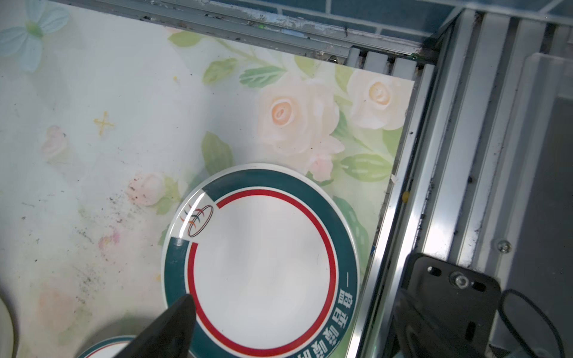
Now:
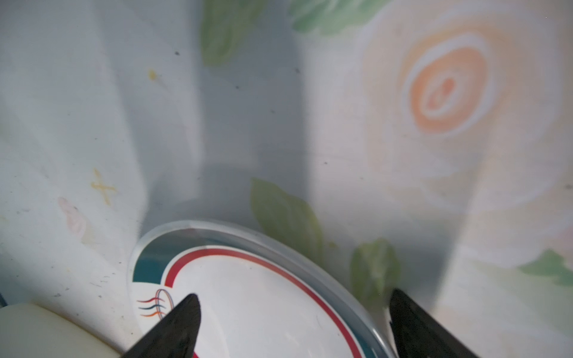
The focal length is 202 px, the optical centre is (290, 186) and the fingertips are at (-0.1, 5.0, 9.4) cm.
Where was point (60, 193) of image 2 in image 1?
[56, 122]
